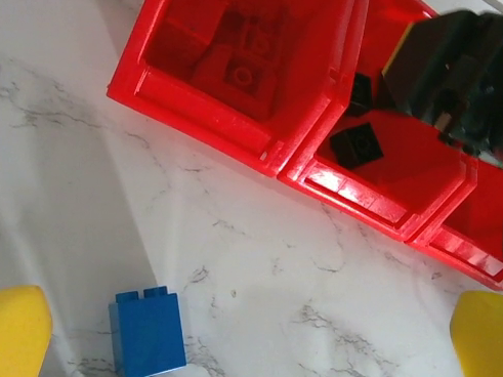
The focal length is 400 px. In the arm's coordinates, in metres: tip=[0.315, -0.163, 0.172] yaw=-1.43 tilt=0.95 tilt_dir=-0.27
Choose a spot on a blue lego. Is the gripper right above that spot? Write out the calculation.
Blue lego: at (147, 325)
Where the gripper would land: (127, 312)
Gap right in the image ≈ 0.010 m
Gap up in the image ≈ -0.006 m
Image right, in the arm's axes = (cos(yaw), sin(yaw)) = (cos(-1.43), sin(-1.43)) = (0.140, -0.990)
Image up, in the arm's axes = (-sin(yaw), cos(yaw)) = (0.990, 0.140)
Move = gap right · image right + gap up · image up = 0.010 · (0.140, -0.990) + (-0.006) · (0.990, 0.140) = (-0.005, -0.011) m
Target = tip + move = (0.315, -0.163) + (-0.005, -0.011) = (0.310, -0.174) m
Distance to move = √((-0.005)² + (-0.011)²) = 0.012 m
Lined up (within 0.02 m)? 0.012 < 0.02, so yes
